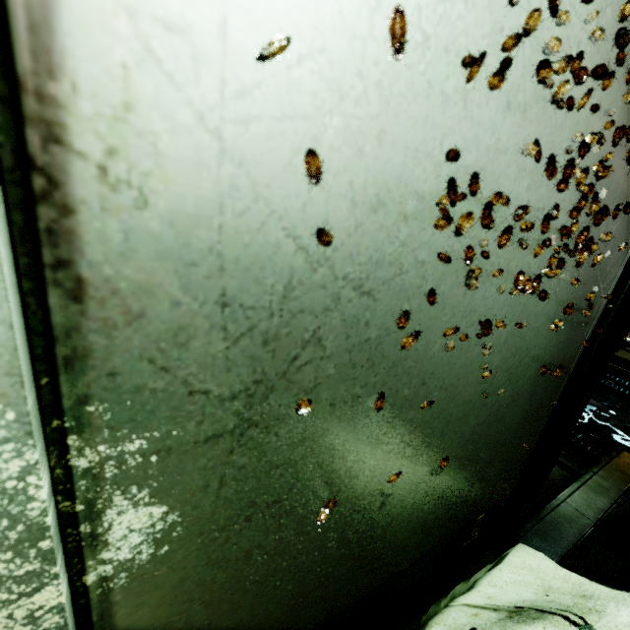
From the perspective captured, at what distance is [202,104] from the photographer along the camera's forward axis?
310 millimetres

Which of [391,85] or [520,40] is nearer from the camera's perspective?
[520,40]

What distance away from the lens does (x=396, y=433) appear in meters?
0.74

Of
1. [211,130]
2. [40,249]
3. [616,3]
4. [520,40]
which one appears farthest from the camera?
[616,3]

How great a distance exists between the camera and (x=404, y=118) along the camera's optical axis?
43cm

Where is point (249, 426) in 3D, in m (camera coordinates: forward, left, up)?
(0.50, 0.10, -0.18)

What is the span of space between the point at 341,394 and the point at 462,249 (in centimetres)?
36

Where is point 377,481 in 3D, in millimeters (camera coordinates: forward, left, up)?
(778, -154, -412)

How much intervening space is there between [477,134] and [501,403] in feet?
2.71

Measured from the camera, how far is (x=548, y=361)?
109cm

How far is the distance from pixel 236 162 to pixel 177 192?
0.07 m

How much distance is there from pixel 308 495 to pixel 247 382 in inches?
13.5

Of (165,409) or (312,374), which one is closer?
(165,409)

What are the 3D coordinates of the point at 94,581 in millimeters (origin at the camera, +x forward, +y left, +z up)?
(455, 318, -385)

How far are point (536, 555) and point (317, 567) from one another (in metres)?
0.57

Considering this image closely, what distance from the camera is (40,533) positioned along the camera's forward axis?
36cm

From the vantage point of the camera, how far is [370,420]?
664 millimetres

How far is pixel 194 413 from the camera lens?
0.44 metres

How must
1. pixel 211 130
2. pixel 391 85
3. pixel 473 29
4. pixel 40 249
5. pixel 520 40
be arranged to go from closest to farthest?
1. pixel 40 249
2. pixel 211 130
3. pixel 520 40
4. pixel 391 85
5. pixel 473 29

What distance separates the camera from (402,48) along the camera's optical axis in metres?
0.27

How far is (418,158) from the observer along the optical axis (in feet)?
1.55

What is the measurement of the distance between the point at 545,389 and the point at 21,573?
1.46 m

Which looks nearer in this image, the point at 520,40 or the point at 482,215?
the point at 520,40
